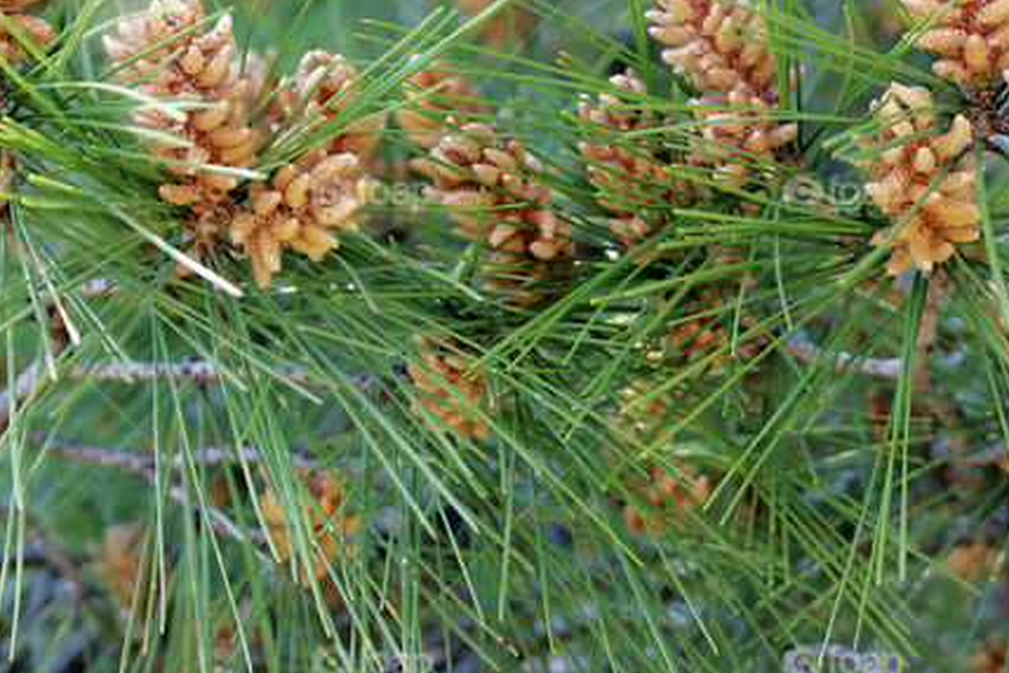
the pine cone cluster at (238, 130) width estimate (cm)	3.9
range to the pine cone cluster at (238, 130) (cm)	40.1
